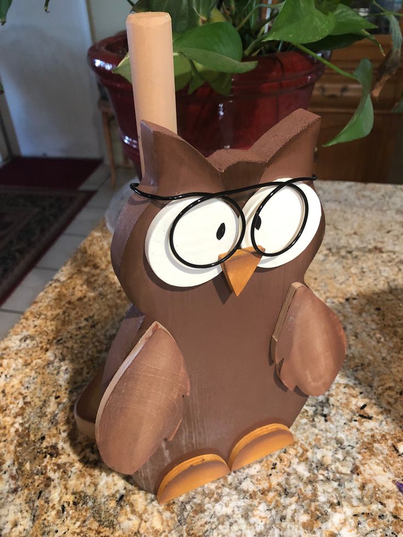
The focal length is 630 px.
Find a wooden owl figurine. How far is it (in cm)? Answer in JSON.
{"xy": [215, 312], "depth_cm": 46.4}
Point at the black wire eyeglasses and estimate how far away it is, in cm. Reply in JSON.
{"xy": [240, 213], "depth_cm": 42.9}
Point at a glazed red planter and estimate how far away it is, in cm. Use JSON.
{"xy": [213, 107], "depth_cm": 64.1}
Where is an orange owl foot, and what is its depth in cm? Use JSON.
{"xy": [191, 476], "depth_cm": 50.0}
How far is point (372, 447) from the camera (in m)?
0.539
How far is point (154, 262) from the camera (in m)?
0.419
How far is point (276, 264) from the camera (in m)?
0.461
